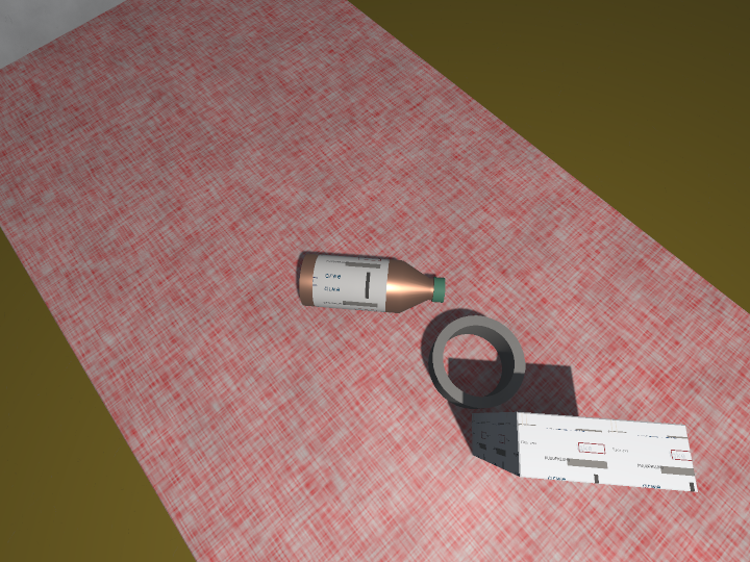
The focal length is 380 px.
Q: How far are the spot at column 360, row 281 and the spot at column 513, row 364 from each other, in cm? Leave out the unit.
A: 18.8
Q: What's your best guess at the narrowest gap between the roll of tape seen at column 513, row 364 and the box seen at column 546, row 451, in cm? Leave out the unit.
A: 0.5
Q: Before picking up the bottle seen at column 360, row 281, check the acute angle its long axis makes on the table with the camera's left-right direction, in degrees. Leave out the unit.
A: 5
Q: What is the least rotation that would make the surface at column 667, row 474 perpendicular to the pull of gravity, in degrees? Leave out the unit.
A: 0
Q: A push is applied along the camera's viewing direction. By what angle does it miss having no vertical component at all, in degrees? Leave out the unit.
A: 70
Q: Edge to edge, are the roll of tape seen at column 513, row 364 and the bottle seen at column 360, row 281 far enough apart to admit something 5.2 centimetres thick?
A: no
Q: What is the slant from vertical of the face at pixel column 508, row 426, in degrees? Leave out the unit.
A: 0
